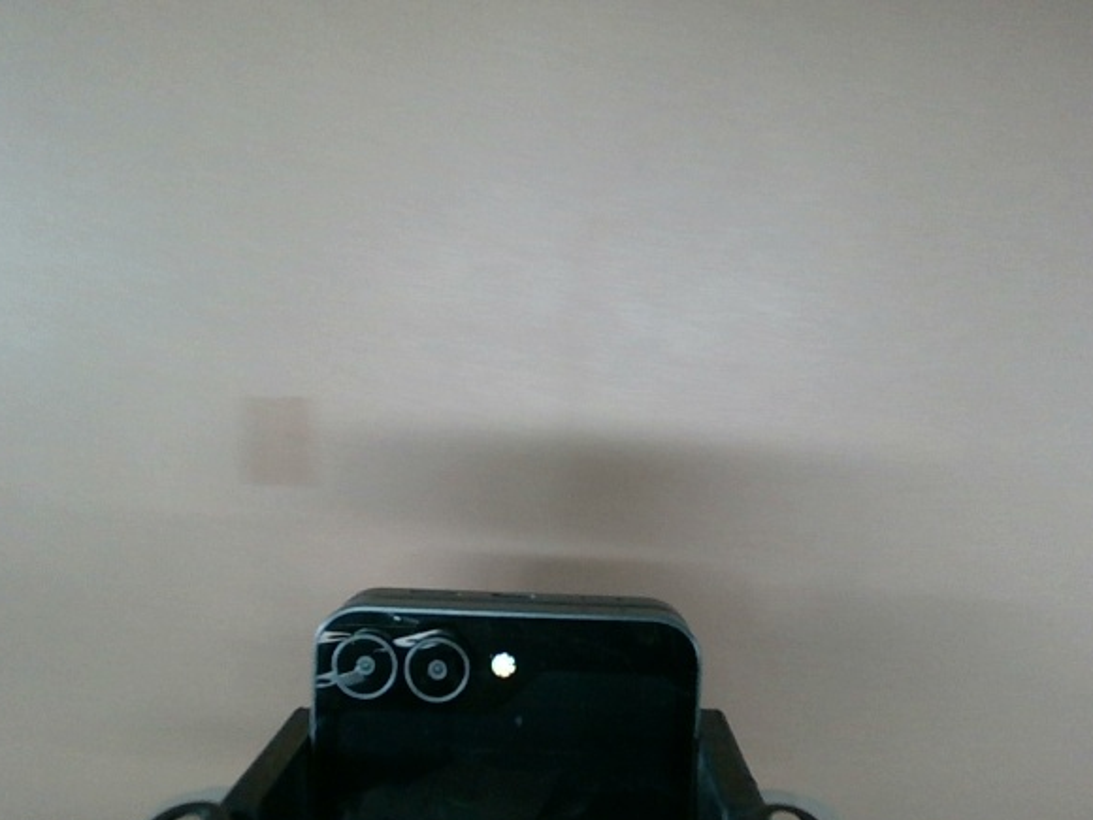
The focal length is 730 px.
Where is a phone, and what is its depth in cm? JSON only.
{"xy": [504, 736], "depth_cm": 13.2}
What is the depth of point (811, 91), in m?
0.220
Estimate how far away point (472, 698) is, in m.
0.131
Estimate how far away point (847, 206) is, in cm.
22.2
